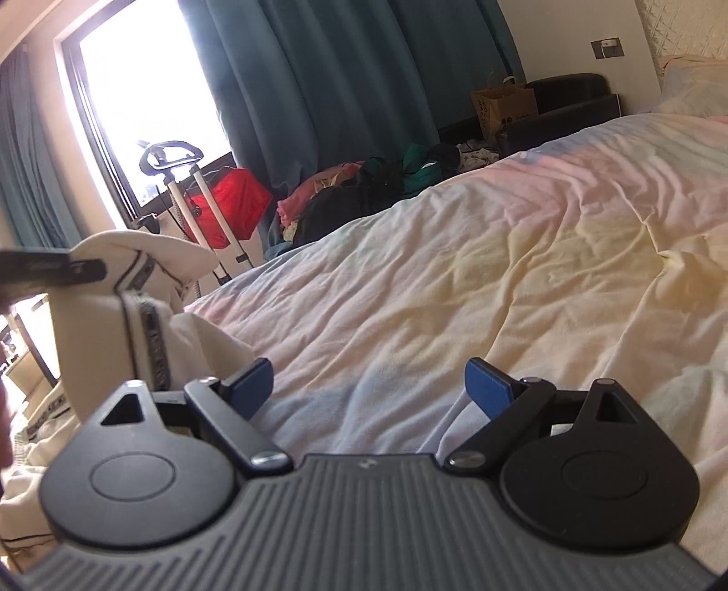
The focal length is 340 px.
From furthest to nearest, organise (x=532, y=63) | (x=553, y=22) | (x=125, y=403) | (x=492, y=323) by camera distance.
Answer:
1. (x=532, y=63)
2. (x=553, y=22)
3. (x=492, y=323)
4. (x=125, y=403)

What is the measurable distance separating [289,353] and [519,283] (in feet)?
0.862

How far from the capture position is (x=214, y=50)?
1182mm

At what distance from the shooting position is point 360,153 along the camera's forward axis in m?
1.543

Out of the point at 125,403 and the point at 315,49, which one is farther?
the point at 315,49

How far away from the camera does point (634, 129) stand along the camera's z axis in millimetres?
539

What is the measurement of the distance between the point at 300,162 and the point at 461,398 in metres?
1.428

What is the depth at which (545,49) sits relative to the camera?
1.262 meters

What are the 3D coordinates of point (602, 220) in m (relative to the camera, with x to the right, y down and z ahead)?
(0.295, -0.079, 0.355)

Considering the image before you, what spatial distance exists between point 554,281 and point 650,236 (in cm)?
14.9

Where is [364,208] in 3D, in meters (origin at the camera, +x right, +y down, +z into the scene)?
(-0.019, -0.235, 1.075)

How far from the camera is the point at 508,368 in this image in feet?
0.793

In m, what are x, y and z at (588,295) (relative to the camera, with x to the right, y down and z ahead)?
(0.203, 0.012, 0.269)

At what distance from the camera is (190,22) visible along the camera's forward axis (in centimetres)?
108.8

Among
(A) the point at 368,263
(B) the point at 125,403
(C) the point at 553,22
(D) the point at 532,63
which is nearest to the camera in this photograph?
(B) the point at 125,403

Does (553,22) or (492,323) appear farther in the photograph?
(553,22)

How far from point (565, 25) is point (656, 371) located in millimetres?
1676

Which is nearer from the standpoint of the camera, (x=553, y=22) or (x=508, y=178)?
(x=508, y=178)

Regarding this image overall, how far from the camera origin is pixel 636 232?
1.013 ft

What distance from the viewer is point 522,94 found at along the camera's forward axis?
4.196ft

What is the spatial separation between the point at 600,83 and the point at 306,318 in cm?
155.6

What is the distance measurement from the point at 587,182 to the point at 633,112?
1126 mm

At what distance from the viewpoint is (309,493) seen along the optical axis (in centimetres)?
4.8
